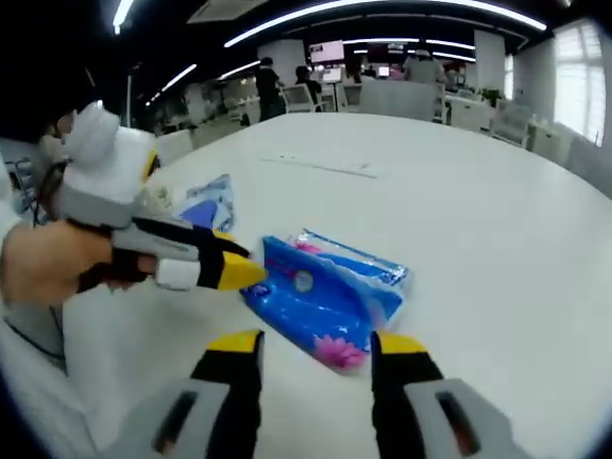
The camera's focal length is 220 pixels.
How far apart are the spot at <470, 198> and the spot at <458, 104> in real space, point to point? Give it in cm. about 274.5 centimetres
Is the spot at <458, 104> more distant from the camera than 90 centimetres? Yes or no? yes
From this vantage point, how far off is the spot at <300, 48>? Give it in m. about 4.123 metres
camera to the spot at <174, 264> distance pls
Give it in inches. about 5.3 inches
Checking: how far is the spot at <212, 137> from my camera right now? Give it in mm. about 4416 millimetres
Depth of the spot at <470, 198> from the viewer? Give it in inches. about 10.8 inches
